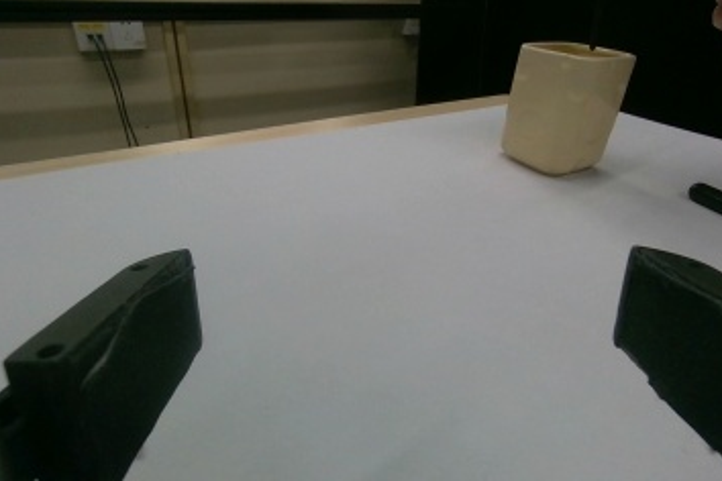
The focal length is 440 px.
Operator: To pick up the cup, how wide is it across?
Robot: Around 99mm.
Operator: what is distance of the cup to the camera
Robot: Around 374mm.
